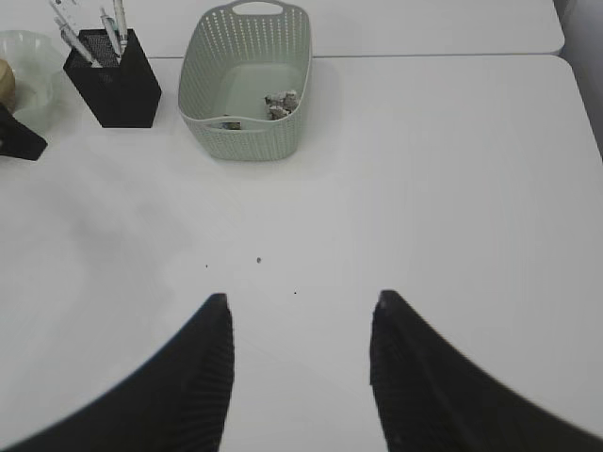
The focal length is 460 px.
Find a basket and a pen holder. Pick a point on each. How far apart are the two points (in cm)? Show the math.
Basket: at (243, 58), depth ≈ 68.7 cm
Pen holder: at (120, 91), depth ≈ 58.8 cm
Difference across the image ≈ 16.1 cm
Depth difference = 68.7 - 58.8 = 9.9 cm
Total distance = √(difference across the image² + depth difference²) = √(16.1² + 9.9²) = 18.9 cm
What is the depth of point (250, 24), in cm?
64.3
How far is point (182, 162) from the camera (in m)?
0.614
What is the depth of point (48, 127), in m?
0.663
